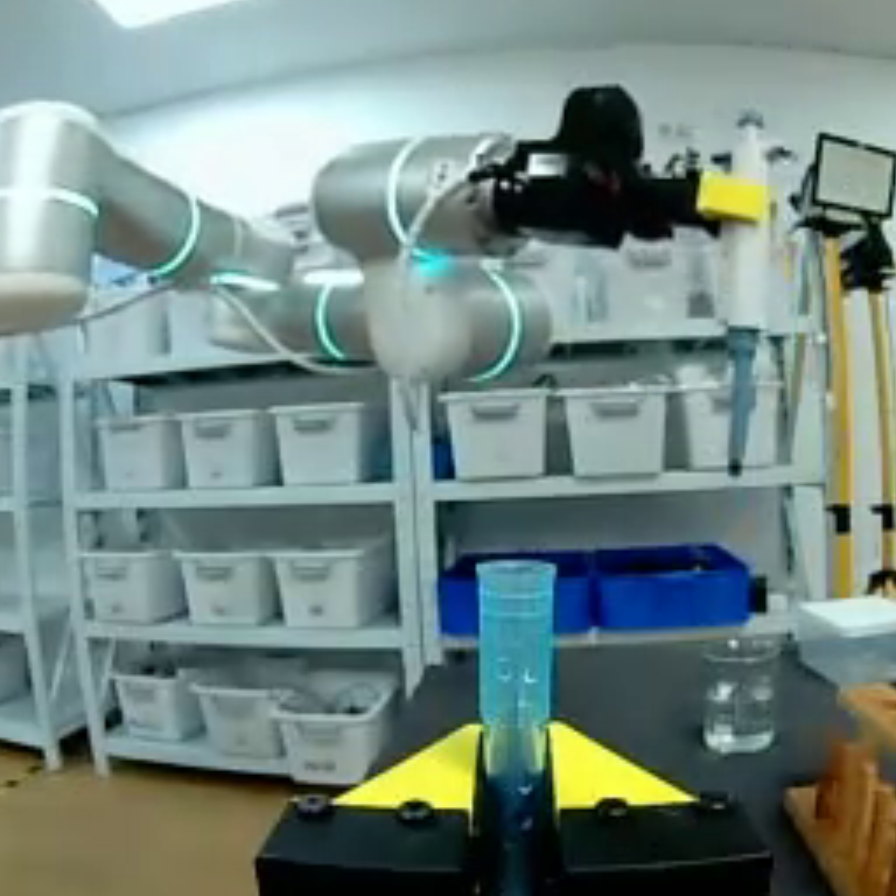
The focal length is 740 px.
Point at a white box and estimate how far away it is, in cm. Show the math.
Location: (491, 425)
Edge pixels: (449, 434), (544, 434)
Span in pixels = 544 − 449 = 95 px
True span ≈ 25.4 cm
Distance = focal length × true span / span in pixels = 740 × 25.4 / 95 = 197.9 cm
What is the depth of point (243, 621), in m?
2.07
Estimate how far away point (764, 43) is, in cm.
250.2
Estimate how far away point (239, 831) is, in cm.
178.4
